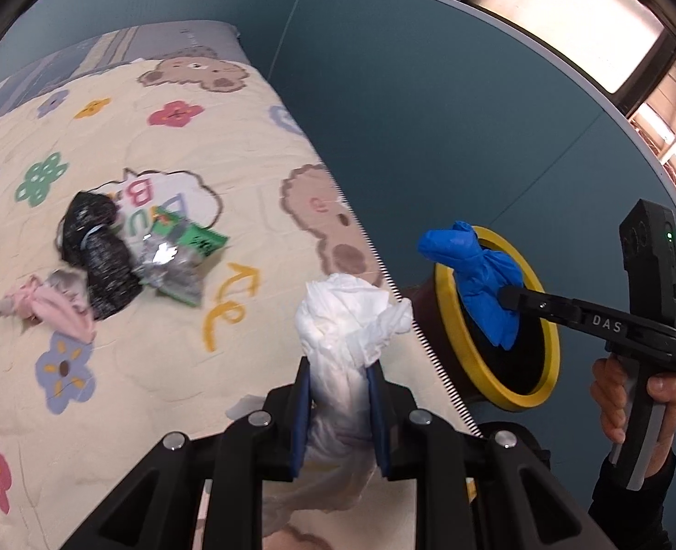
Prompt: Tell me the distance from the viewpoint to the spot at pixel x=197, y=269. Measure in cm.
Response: 21.9cm

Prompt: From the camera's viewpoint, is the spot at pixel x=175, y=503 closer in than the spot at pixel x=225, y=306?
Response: yes

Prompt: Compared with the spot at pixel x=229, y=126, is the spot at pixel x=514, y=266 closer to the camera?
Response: yes

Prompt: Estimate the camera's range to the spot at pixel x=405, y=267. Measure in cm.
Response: 80.7cm

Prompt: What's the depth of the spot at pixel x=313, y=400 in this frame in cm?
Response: 10.4cm

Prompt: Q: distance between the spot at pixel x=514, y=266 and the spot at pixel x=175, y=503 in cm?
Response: 24.2cm

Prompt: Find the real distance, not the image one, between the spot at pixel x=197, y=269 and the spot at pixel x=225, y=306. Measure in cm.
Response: 4.0cm

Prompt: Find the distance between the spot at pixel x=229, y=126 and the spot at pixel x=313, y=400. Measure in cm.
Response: 38.7cm

